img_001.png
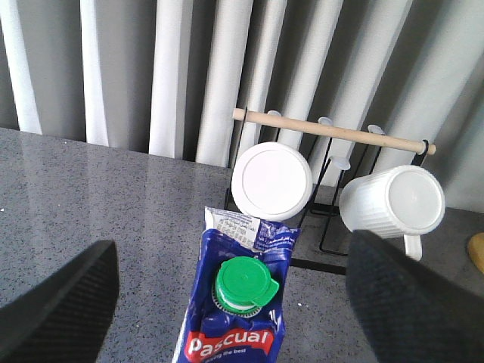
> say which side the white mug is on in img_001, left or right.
Right.
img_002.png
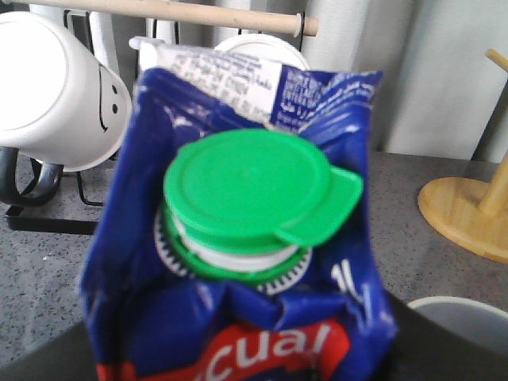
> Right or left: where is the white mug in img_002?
Left.
